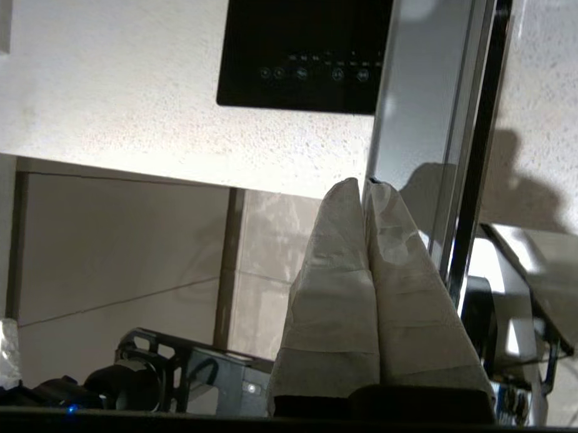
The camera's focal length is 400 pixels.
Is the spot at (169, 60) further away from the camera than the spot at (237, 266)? no
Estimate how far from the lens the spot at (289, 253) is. 1.38 m
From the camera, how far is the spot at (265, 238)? 1.42 m
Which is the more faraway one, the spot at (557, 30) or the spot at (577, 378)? the spot at (577, 378)
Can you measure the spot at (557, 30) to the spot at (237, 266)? 1.27 m
